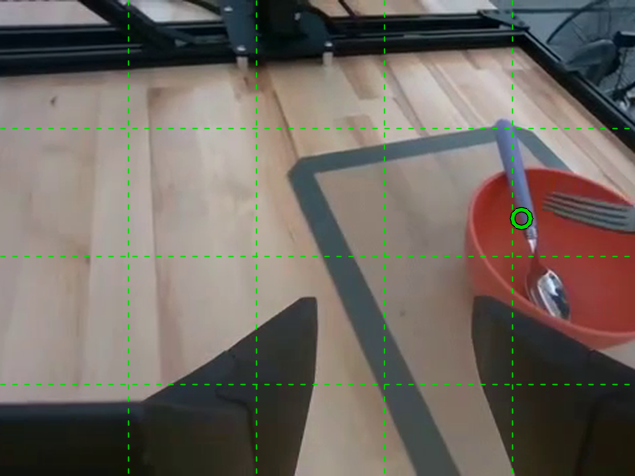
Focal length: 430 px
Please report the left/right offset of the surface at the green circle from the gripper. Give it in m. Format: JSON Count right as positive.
{"right_m": 0.114}
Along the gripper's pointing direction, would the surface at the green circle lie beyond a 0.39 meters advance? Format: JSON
{"value": false}
